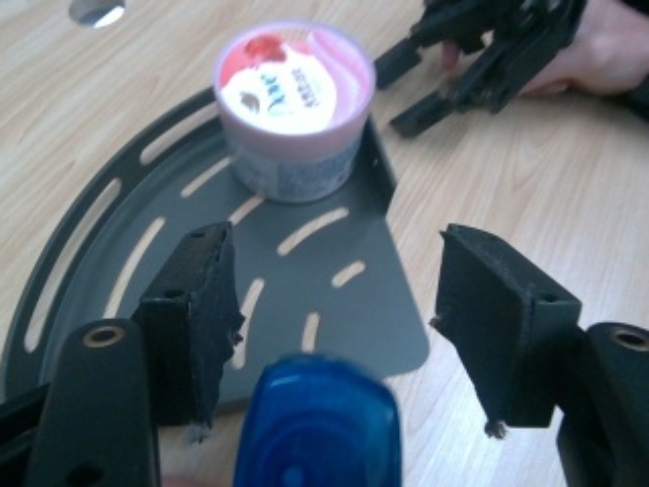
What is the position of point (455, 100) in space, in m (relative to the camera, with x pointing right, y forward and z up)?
(0.086, 0.295, 0.094)

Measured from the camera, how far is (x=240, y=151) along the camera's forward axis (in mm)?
266

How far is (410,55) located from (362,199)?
0.403 ft

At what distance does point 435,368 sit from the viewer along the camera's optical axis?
0.260 meters

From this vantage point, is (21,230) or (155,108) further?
(155,108)

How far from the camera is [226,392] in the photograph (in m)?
0.243

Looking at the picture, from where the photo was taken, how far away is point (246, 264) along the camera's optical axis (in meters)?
0.279

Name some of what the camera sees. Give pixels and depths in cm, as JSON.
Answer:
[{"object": "dark grey fan-shaped slotted tray", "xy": [120, 203], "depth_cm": 28.5}, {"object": "blue cap", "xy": [315, 427], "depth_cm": 8.7}, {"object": "pink-lidded tub", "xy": [295, 96], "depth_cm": 25.1}]

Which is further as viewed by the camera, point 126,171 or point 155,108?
point 155,108

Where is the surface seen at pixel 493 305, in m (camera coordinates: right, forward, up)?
(0.032, 0.085, -0.012)

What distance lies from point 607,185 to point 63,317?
0.378 m

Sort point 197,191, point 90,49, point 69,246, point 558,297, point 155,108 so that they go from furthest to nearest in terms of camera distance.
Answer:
point 90,49 > point 155,108 > point 197,191 > point 69,246 > point 558,297

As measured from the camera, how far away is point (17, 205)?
0.941 ft

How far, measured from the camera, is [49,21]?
371 mm

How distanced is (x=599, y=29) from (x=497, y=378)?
309 millimetres

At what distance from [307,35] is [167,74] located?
0.140 meters

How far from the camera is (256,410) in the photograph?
0.293 feet

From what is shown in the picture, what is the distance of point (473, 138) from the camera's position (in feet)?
1.122
